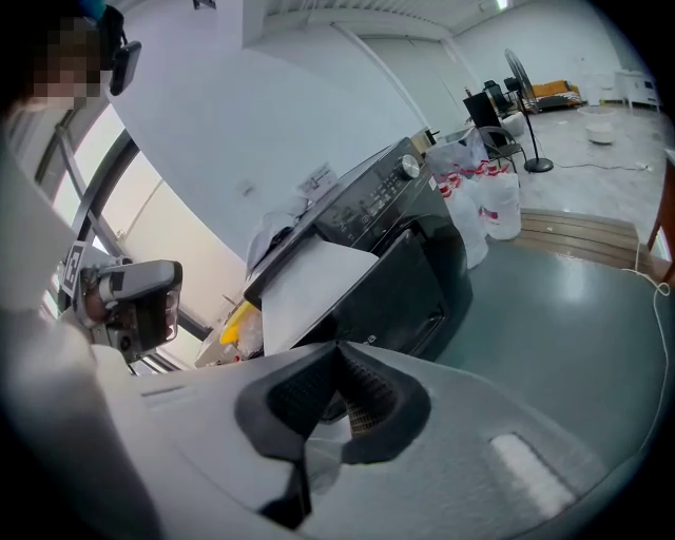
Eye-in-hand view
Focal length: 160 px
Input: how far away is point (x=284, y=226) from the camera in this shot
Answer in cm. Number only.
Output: 44.3
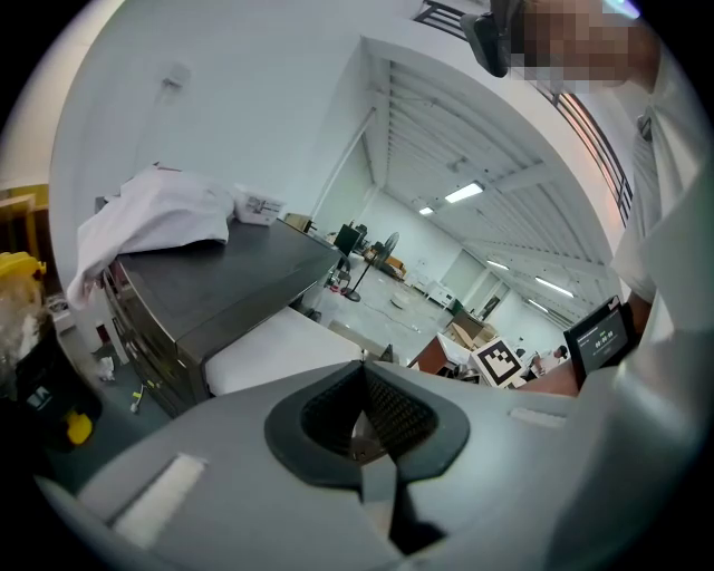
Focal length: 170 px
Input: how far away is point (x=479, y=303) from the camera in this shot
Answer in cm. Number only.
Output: 535.7
